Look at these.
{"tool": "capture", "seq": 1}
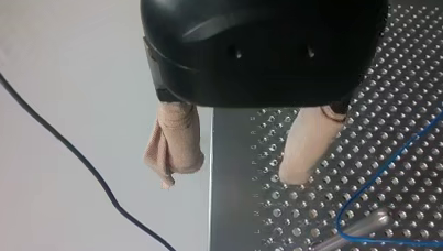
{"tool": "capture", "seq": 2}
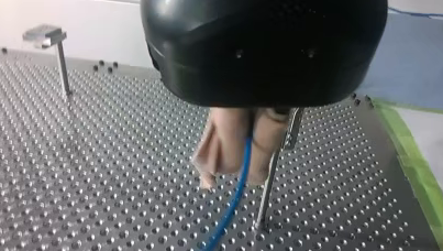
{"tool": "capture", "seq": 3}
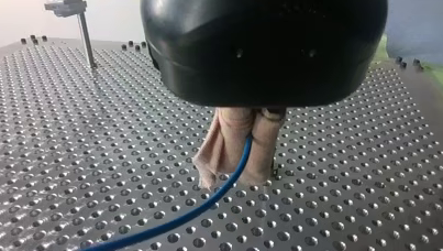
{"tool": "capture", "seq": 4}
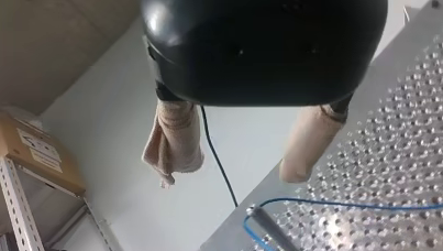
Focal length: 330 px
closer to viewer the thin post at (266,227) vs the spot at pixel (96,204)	The thin post at (266,227).
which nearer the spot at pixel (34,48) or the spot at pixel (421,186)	The spot at pixel (421,186).
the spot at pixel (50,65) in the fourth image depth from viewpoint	219.7 cm.
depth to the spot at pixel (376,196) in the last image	37.0 cm.
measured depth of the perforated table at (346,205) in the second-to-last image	27.8 cm.
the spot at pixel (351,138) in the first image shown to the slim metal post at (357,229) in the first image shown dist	19.2 cm.
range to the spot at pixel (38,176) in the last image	136.6 cm.
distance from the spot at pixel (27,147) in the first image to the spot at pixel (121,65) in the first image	15.7 cm.
